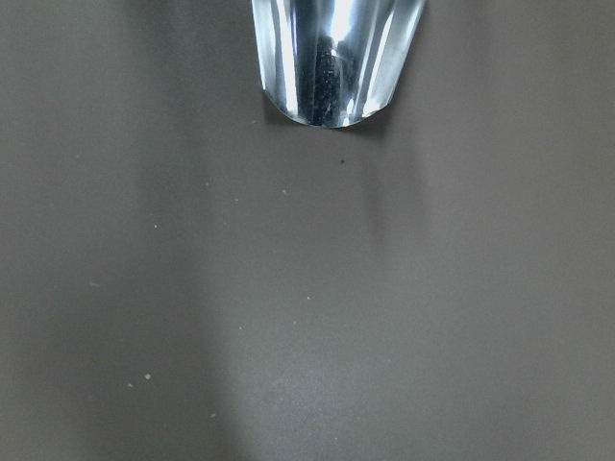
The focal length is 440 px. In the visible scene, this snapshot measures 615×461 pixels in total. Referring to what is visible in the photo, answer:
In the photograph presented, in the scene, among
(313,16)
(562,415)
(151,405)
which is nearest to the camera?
(313,16)

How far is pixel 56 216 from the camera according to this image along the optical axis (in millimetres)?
248

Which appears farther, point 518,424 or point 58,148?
point 518,424

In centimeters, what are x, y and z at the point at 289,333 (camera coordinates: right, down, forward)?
(-1.1, 6.2, 26.3)

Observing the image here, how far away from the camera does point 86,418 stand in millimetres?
257

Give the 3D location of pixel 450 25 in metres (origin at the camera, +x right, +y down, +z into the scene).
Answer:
(0.082, -0.118, 0.257)

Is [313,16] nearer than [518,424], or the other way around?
[313,16]

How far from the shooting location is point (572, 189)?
27.0cm

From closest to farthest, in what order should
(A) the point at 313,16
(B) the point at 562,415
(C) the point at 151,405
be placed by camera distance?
(A) the point at 313,16
(C) the point at 151,405
(B) the point at 562,415

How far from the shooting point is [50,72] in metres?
0.243

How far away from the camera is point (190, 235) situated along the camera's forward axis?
25.5cm

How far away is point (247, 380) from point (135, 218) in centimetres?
11.5

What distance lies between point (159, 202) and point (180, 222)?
0.016 m

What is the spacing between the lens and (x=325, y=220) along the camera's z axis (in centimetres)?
26.0

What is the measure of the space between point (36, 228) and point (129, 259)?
53 mm

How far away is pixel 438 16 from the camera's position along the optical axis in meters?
0.257

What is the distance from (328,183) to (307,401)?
13.1cm

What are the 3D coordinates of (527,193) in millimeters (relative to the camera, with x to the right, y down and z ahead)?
(132, -21, 268)

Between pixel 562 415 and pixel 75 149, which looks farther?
pixel 562 415

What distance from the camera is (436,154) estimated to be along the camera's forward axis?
0.860ft

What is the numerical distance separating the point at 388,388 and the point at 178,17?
247 mm

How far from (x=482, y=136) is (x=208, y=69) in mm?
164

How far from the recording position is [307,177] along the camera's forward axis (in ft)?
0.845
